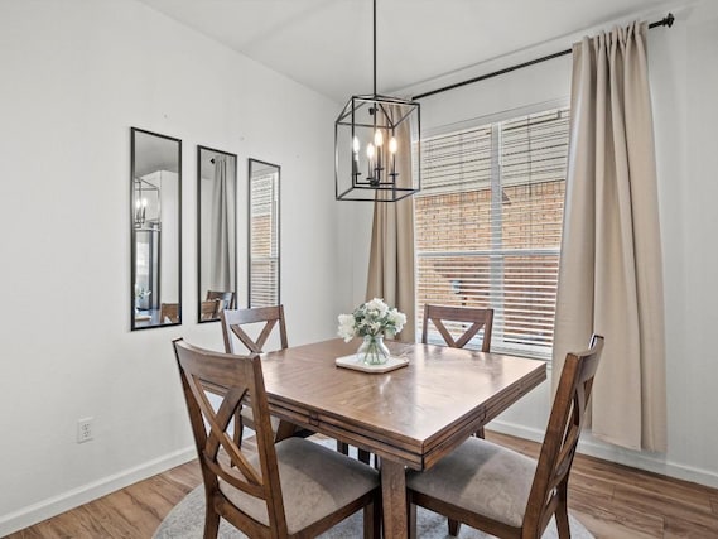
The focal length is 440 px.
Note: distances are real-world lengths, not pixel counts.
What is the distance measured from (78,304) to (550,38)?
10.4 ft

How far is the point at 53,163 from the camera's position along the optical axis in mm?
2050

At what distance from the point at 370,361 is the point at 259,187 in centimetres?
174

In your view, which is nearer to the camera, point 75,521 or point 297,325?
point 75,521

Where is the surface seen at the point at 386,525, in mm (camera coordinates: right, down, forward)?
(81, 760, 1302)

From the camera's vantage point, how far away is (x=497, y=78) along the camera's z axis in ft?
10.5

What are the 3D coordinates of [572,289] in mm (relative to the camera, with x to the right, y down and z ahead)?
(1293, 123, 2710)

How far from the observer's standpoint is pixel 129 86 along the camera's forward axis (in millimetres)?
2350

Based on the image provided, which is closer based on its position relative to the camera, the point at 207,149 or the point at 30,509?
the point at 30,509

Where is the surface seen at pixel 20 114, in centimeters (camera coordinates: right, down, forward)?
(-155, -71, 194)

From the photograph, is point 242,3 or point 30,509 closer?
point 30,509

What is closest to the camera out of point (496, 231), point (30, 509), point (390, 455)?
point (390, 455)

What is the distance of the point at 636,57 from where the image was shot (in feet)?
8.35

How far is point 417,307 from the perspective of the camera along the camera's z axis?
3.62 metres

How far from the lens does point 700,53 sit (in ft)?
8.11

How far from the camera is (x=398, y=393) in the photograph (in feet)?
5.22

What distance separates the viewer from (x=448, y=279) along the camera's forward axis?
3482 mm

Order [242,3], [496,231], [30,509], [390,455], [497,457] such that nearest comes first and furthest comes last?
[390,455], [497,457], [30,509], [242,3], [496,231]

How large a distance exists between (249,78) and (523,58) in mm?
1902

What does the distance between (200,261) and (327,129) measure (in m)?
1.74

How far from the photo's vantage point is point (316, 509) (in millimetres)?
1347

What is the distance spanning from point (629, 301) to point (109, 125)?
2.99 meters

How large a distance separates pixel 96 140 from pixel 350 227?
221 centimetres
